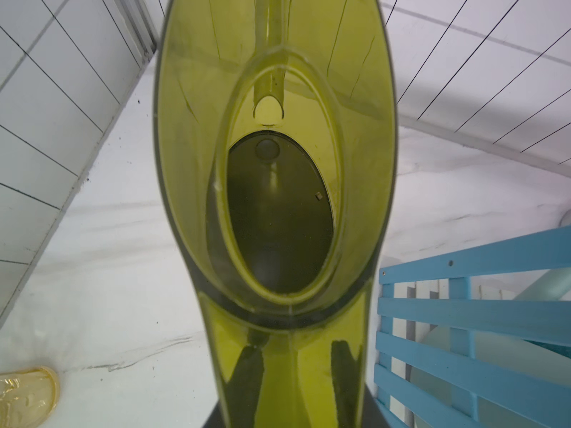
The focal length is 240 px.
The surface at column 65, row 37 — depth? Around 30.9 cm.
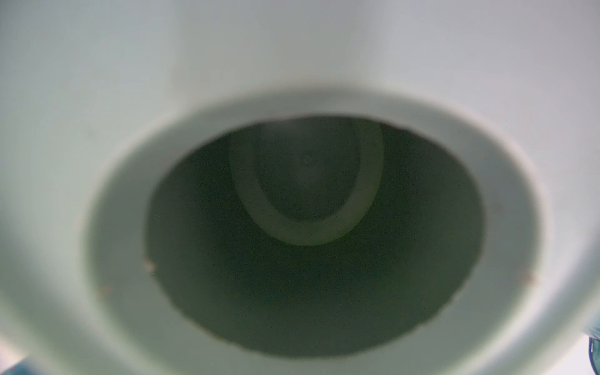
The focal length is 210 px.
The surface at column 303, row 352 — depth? Around 5.4 cm.
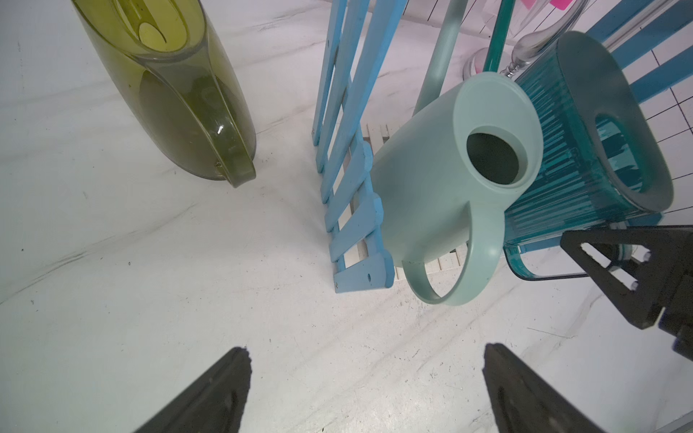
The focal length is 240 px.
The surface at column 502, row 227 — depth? Around 17.0 cm.
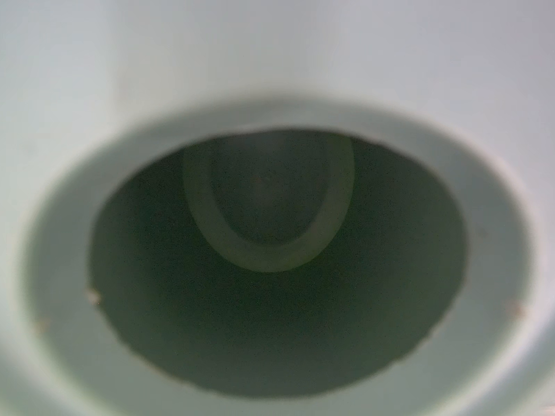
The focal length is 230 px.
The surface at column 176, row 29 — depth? Around 2.2 cm.
